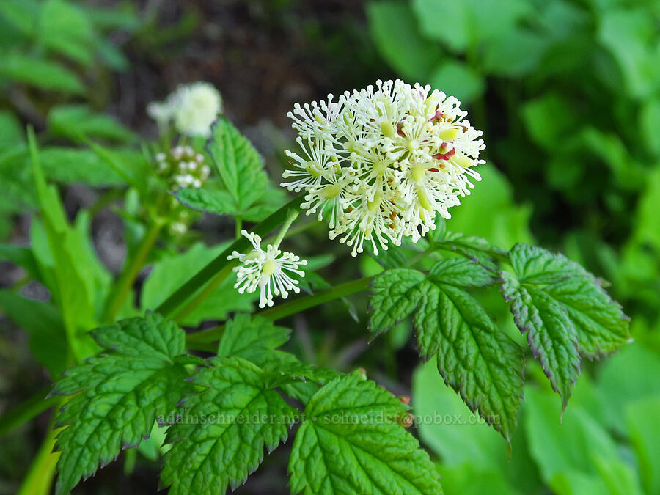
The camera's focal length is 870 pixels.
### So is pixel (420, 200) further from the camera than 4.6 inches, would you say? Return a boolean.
True

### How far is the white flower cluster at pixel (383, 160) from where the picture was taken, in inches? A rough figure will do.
6 inches, roughly.

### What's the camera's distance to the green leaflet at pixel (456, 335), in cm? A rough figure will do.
That's 15 centimeters.

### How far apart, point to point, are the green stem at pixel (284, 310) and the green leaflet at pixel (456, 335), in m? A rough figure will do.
Roughly 0.03 meters in a straight line.

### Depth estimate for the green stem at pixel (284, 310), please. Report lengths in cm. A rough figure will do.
Close to 17 centimeters.

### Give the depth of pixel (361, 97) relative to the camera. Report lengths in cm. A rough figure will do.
The depth is 15 centimeters.

